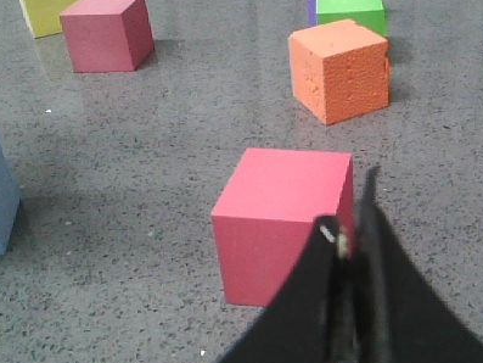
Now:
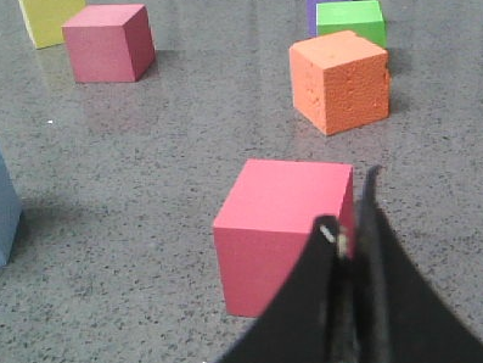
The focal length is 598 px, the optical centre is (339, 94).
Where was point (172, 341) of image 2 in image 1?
[171, 330]
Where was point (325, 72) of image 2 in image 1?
[325, 61]
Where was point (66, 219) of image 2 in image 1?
[65, 208]
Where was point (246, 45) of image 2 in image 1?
[245, 34]
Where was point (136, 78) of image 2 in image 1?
[135, 67]
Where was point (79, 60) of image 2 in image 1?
[77, 49]
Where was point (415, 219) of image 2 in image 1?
[415, 208]
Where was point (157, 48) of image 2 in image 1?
[156, 37]
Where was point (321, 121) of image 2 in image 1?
[321, 110]
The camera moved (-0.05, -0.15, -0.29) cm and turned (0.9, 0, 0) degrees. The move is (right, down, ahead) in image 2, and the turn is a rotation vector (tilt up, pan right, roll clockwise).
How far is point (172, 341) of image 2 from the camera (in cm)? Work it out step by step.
In image 1: (171, 330)
Lens distortion: small
Without the rotation = (171, 330) rotated by (-0.9, 0, 0) degrees = (170, 341)
Parallax in x = 170 - 172 = -2 px, too small to triangulate
Depth ≈ 30.9 cm
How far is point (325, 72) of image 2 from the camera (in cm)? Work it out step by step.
In image 1: (325, 61)
Lens distortion: small
Without the rotation = (325, 61) rotated by (-0.9, 0, 0) degrees = (325, 70)
Parallax in y = 70 - 72 = -2 px, too small to triangulate
Depth ≈ 45.5 cm
